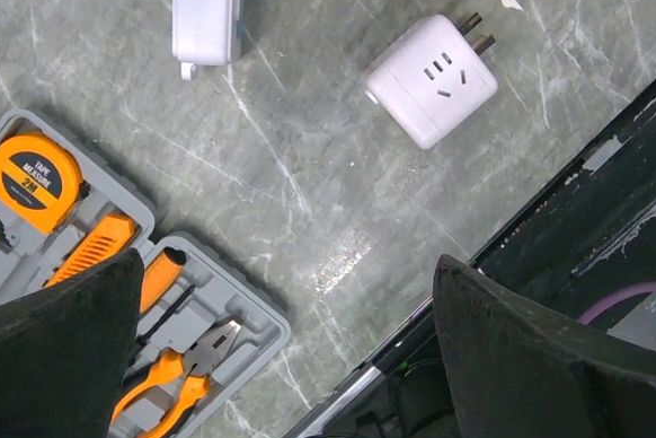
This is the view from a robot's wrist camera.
(1) Would you say my fingertips are to the right of the white cube adapter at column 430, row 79?
Solution: No.
(2) moving the gripper 30 cm forward: do the fingertips end up past the white cube adapter?
Solution: Yes.
